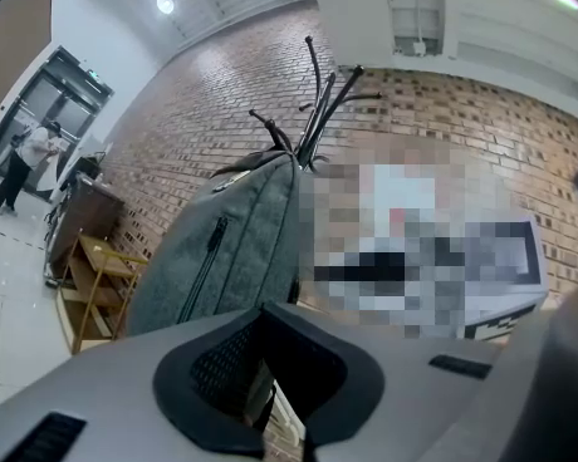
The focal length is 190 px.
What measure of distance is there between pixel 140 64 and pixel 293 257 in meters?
4.83

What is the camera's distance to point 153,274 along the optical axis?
0.21 m

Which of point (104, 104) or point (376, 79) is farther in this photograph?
point (104, 104)

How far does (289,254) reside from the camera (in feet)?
0.73

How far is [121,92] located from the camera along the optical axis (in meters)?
2.19

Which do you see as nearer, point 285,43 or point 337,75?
point 337,75

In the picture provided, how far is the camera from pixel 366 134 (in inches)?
32.60

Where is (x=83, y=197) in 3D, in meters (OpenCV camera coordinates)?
(-1.441, -0.213, 0.864)

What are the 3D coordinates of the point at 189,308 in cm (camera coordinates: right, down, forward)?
(-10.9, 8.9, 18.6)

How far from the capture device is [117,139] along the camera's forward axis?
1.94 meters

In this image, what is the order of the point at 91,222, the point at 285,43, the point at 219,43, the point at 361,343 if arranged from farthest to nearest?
the point at 219,43
the point at 285,43
the point at 91,222
the point at 361,343

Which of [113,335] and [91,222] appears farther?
[91,222]

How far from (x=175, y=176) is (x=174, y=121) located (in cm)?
82.8

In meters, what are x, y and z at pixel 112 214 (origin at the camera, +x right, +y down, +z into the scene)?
(-1.422, -0.116, 1.140)

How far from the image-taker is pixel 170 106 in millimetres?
1640

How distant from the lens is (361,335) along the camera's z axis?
0.250ft

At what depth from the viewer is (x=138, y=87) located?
7.984 feet

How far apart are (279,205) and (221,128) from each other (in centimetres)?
126.0

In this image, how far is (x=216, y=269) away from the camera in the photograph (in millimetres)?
202

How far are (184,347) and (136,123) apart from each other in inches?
123.11

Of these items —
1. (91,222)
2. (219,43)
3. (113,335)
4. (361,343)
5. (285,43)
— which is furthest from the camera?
(219,43)

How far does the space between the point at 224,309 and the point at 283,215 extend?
4.97 inches

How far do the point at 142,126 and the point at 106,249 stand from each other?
1.73 m
